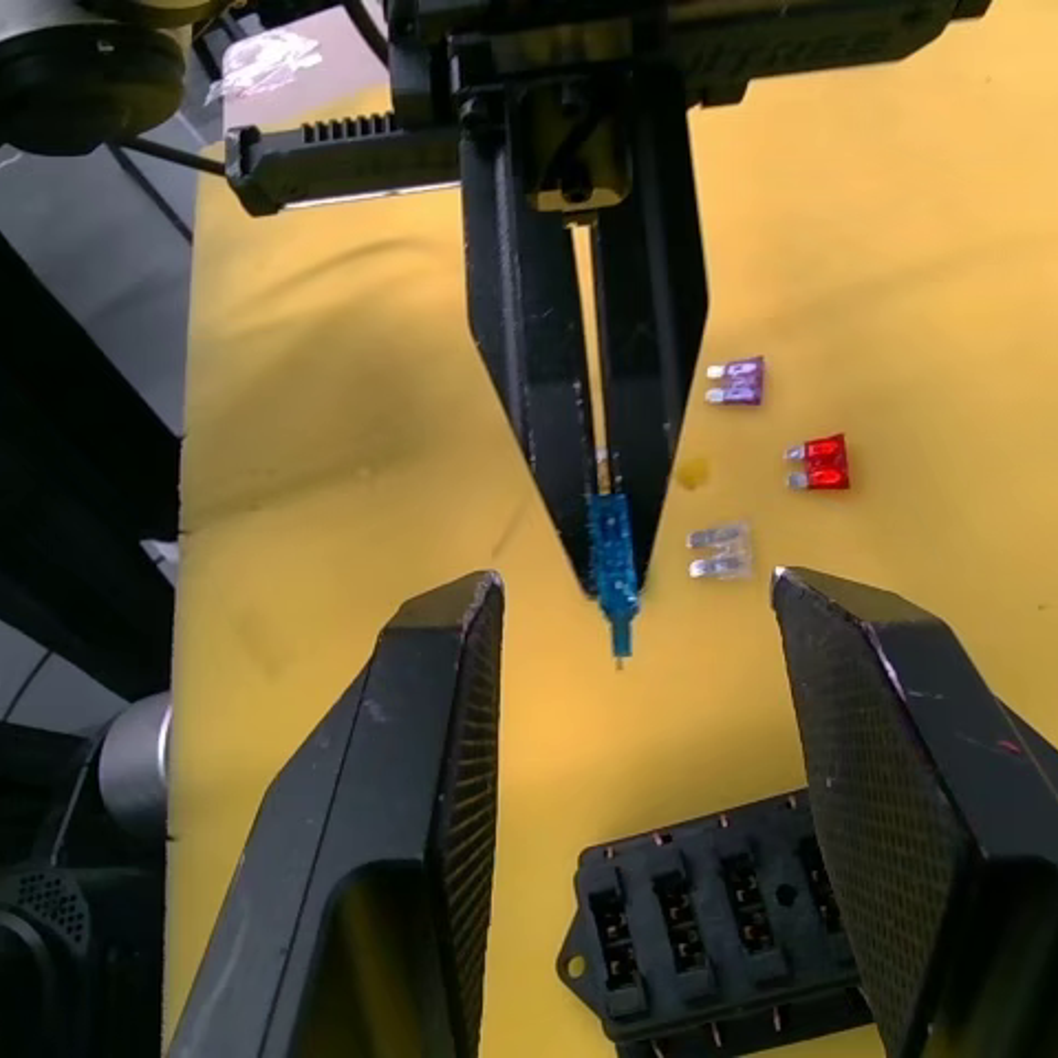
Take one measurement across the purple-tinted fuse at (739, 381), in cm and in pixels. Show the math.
True span ≈ 1.8 cm
Edges: (708, 381), (763, 381)
Apparent span = 763 − 708 = 55 px
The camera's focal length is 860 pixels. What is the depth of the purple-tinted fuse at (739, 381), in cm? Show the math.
Distance from the camera = focal length × true span ÷ apparent span = 860 × 1.8 ÷ 55 = 28.1 cm
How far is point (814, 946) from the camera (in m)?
0.178
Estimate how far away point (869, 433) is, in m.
0.270
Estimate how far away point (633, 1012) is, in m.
0.179
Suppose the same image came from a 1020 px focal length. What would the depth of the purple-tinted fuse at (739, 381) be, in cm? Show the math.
Distance from the camera = focal length × true span ÷ apparent span = 1020 × 1.8 ÷ 55 = 33.4 cm
